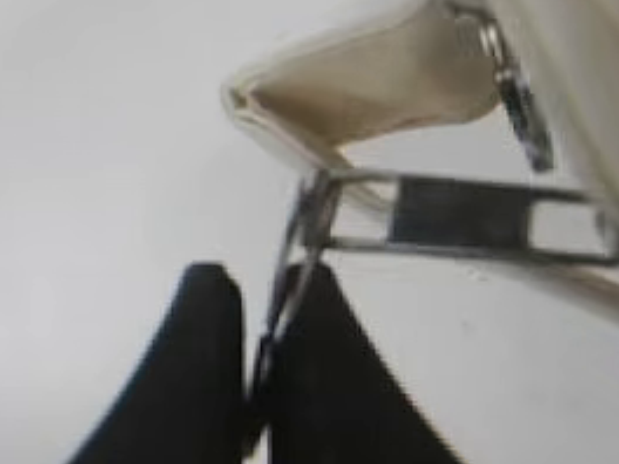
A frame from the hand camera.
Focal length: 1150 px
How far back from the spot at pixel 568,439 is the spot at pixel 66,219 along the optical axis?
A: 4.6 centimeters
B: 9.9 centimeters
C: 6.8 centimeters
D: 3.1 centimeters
C
